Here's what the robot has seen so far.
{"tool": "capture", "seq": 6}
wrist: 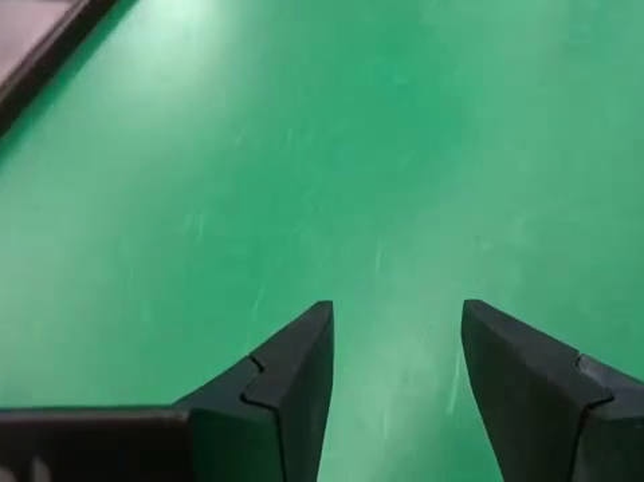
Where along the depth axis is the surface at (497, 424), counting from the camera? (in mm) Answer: roughly 82 mm
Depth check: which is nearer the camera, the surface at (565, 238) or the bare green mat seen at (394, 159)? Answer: the surface at (565, 238)
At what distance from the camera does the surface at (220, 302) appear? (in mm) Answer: roughly 249 mm
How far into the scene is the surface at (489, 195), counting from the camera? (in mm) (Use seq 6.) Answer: roughly 218 mm
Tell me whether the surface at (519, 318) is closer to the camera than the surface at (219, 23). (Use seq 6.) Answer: yep
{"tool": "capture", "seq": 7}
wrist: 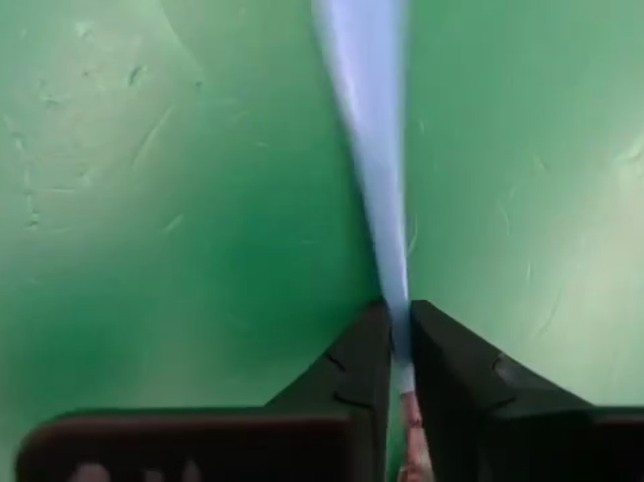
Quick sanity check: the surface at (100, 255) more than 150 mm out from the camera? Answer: nope
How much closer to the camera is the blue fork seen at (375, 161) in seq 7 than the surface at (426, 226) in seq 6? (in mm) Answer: 133 mm
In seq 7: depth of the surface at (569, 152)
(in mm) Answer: roughly 95 mm
